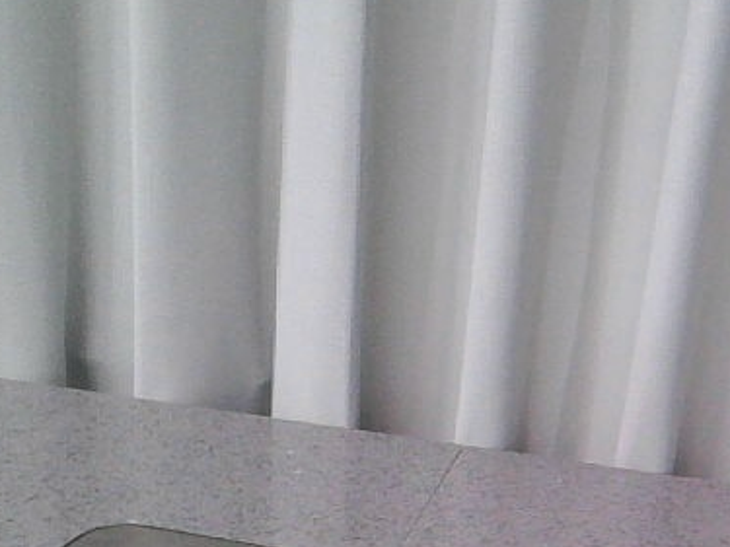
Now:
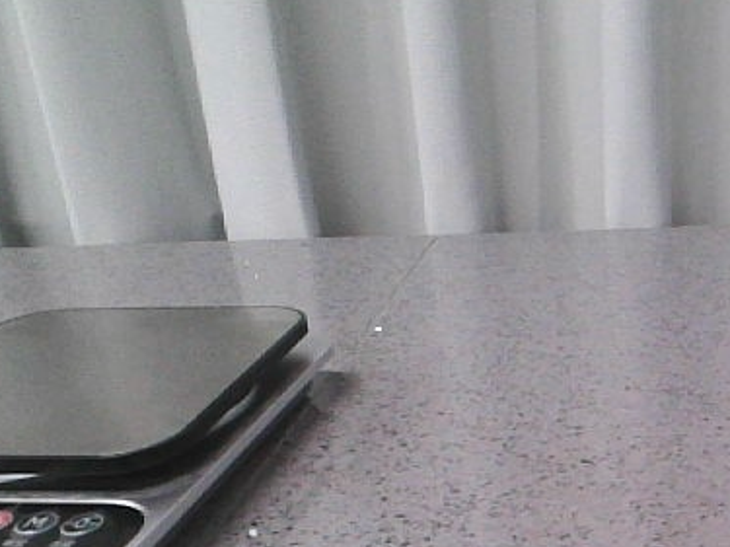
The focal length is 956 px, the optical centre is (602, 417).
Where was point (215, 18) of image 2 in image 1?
[307, 235]
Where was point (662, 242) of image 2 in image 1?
[664, 494]
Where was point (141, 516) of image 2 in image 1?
out of view
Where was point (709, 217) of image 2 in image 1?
[708, 468]
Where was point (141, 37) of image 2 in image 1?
[236, 232]
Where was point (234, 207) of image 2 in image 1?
[286, 388]
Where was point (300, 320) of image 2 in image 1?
out of view
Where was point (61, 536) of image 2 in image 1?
out of view
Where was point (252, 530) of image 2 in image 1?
out of view
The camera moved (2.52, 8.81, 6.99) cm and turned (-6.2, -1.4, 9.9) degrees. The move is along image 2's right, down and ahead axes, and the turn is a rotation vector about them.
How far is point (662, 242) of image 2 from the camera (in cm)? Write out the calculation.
Match in image 1: (664, 494)
Lens distortion: small
With the camera's turn undone = (664, 494) rotated by (6.2, 1.4, -9.9) degrees = (691, 377)
Shift in y = 377 - 242 = 135 px
Pixels from centre = 377 - 417 = -40 px
Depth = (focal length × move down - pixels from centre × move ahead) / shift = (956 × 8.81 - (-40) × 6.99) / 135 = (8422.36 - (-279.6)) / 135 = 8701.96 / 135 = 64.5 cm
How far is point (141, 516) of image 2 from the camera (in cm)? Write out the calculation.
Match in image 1: out of view, so can't triangulate
Estimated depth ≈ 29.1 cm
